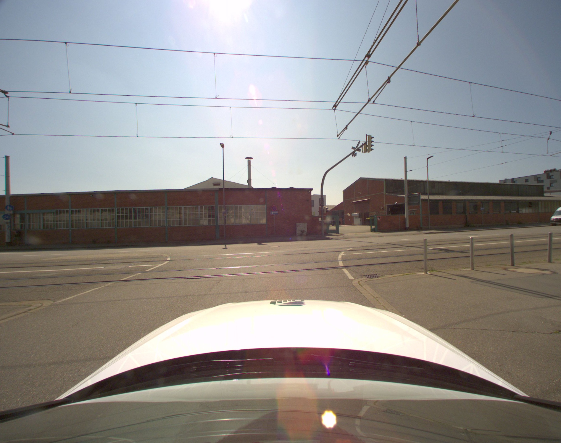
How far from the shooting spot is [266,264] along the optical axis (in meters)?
7.68

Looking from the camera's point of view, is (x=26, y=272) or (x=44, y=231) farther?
(x=44, y=231)

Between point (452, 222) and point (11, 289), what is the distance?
38.0 meters

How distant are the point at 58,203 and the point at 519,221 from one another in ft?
199

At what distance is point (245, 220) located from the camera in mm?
21945

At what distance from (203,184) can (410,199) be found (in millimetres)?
32773

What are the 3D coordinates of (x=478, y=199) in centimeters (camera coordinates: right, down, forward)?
(2757, -294, 2986)

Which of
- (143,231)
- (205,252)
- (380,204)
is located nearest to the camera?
(205,252)

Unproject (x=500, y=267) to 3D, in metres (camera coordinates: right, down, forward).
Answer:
(6.09, 1.30, 5.90)

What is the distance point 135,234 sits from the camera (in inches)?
834

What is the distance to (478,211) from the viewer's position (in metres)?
30.0

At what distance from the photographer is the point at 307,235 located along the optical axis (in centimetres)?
2241

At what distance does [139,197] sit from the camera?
2124 centimetres

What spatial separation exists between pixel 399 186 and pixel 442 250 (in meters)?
27.9

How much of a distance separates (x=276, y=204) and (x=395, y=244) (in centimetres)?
1300

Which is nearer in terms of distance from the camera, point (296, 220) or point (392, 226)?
point (296, 220)

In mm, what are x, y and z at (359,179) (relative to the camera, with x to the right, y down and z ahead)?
(14133, -7646, 39515)

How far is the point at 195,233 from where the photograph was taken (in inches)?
841

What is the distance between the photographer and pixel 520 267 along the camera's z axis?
5.74 m

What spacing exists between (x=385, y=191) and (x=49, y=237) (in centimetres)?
4238

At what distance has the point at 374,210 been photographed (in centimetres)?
3585

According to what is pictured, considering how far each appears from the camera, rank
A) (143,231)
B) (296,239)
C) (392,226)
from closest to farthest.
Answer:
(296,239) → (143,231) → (392,226)

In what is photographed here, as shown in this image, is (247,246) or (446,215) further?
(446,215)
